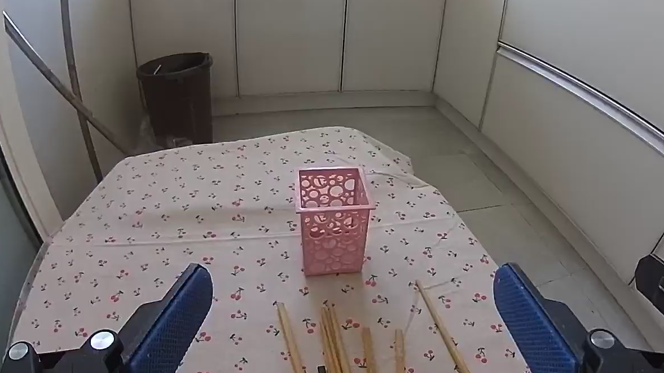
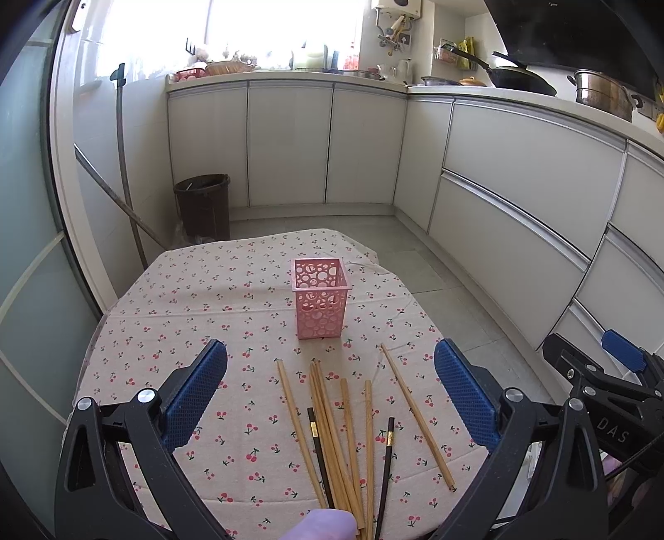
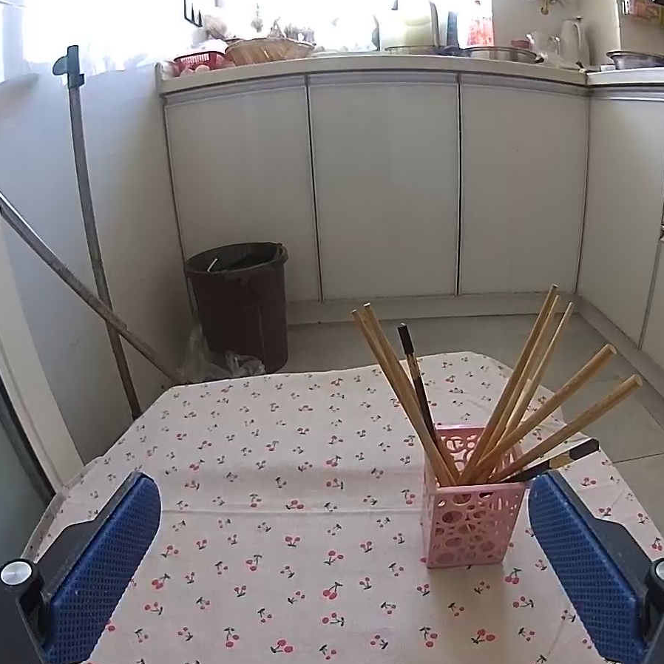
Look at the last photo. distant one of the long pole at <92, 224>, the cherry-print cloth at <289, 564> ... long pole
